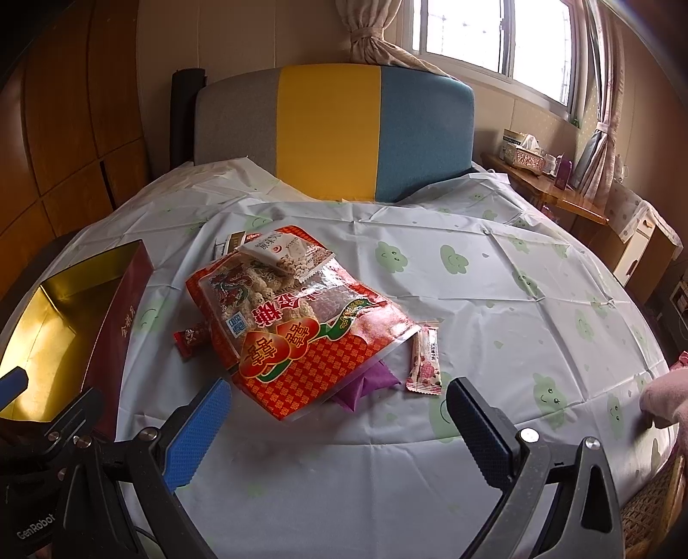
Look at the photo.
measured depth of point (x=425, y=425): 186 mm.
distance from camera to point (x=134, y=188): 1003 mm.
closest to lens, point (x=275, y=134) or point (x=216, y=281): Point (x=216, y=281).
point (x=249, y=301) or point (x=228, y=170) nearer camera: Point (x=249, y=301).
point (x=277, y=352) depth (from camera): 183 mm.
